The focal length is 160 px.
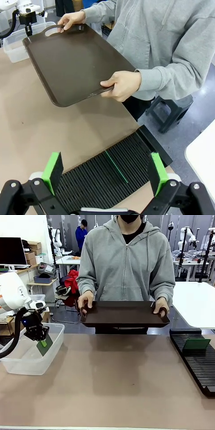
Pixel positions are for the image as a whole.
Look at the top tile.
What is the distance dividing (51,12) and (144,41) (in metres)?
3.058

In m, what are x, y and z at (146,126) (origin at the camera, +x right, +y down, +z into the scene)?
(0.412, 0.194, 1.645)

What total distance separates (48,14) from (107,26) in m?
1.399

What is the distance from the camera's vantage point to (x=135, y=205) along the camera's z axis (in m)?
0.464

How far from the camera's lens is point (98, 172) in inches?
20.01

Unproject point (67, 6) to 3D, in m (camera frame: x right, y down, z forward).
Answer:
(-0.664, -1.727, 2.288)

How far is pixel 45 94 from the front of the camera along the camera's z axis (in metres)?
0.672

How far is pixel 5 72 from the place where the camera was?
718 mm

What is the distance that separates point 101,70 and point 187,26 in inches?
13.28

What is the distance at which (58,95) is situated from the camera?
1.461ft

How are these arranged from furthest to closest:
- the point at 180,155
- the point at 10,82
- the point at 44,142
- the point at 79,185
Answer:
1. the point at 180,155
2. the point at 10,82
3. the point at 44,142
4. the point at 79,185

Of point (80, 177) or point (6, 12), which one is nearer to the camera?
point (80, 177)

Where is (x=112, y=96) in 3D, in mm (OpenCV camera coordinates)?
(17, -33, 477)

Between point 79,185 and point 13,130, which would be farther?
point 13,130

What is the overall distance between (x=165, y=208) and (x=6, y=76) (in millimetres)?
870

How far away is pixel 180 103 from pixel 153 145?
0.942m

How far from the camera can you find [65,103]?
1.419 feet

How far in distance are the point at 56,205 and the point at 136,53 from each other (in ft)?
1.997

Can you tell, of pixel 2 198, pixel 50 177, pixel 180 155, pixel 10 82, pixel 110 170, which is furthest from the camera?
pixel 180 155

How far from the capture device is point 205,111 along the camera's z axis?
185.3 centimetres

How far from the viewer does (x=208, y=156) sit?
59.8 cm

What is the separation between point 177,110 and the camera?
134.4 cm

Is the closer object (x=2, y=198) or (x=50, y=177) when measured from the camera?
(x=2, y=198)
